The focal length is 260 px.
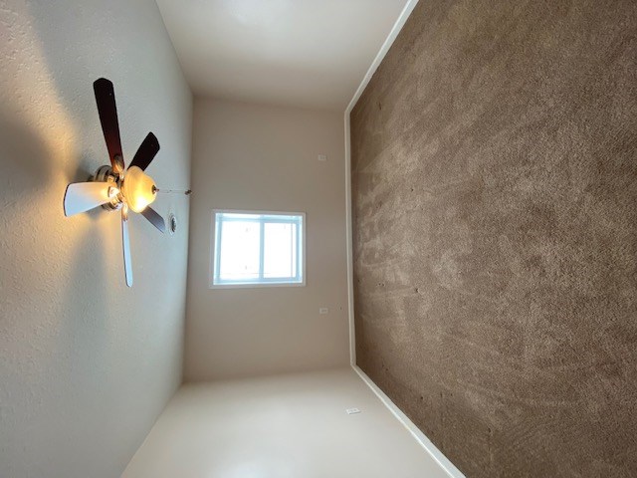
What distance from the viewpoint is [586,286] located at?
107 centimetres

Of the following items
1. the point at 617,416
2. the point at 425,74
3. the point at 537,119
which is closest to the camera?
the point at 617,416

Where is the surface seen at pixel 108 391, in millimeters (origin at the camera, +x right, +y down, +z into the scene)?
(-1248, 910, 1572)

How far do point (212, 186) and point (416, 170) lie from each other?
256 cm

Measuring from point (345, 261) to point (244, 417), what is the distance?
2.16m

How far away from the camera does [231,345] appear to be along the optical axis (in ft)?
10.9

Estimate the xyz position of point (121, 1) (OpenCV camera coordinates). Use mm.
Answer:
(-1276, -1541, 1713)

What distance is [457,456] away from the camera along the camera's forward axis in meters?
1.74

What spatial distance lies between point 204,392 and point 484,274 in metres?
3.01

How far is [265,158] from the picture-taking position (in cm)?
366

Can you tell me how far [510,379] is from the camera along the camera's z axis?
4.57 feet

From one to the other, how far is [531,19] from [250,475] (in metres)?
3.10

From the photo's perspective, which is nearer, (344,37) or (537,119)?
(537,119)

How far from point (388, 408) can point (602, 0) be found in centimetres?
300

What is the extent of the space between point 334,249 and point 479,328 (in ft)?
7.62

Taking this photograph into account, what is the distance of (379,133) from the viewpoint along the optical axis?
114 inches

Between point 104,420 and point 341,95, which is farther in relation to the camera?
point 341,95

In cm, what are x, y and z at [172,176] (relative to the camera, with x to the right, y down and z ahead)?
(-148, -63, 268)

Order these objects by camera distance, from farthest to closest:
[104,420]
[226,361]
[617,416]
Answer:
[226,361]
[104,420]
[617,416]

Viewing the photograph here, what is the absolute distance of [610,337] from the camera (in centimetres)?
99

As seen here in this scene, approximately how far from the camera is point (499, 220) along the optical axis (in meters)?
1.46

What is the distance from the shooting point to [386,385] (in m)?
2.69

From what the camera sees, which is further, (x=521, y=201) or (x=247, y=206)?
(x=247, y=206)
